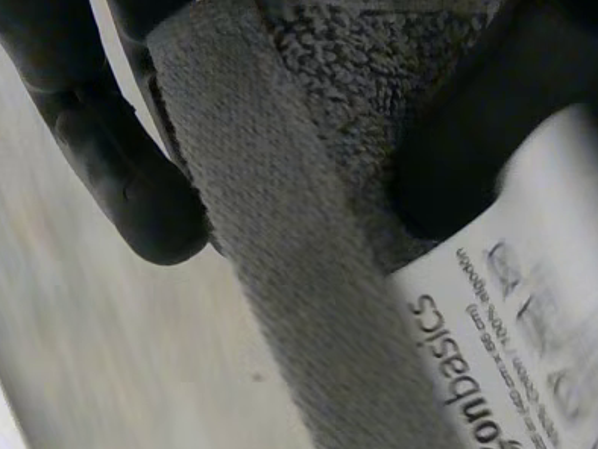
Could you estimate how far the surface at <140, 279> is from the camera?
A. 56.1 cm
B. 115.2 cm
A. 56.1 cm
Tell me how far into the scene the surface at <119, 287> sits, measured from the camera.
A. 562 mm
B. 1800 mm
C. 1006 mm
A. 562 mm
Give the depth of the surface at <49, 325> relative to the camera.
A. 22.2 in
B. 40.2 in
A. 22.2 in
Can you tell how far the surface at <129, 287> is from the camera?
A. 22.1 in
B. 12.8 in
A. 22.1 in
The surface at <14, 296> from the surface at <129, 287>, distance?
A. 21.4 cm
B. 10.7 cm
B. 10.7 cm
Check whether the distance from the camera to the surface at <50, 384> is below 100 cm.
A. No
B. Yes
B. Yes
